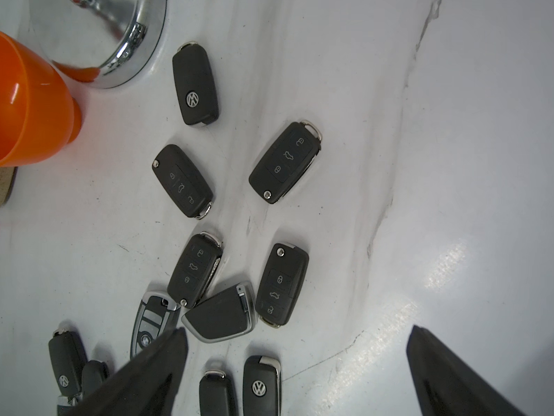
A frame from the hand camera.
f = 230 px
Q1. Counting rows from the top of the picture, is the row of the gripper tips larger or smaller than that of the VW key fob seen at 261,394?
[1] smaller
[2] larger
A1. [1]

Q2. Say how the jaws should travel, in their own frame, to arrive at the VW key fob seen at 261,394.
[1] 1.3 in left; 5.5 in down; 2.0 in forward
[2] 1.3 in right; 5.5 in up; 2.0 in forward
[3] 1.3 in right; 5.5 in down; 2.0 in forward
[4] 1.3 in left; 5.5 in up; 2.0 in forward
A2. [1]

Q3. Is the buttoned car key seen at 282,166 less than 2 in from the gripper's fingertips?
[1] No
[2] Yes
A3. [1]

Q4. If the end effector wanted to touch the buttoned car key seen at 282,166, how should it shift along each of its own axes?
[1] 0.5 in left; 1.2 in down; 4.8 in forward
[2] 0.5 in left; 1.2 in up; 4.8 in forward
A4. [2]

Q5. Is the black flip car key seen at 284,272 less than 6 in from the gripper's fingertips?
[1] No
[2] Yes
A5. [2]

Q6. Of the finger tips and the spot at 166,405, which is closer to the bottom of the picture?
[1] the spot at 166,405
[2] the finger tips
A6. [1]

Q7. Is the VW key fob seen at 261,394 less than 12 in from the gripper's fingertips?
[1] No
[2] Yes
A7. [2]

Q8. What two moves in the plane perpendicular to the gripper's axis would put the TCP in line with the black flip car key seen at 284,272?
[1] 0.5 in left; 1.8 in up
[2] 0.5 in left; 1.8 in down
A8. [2]

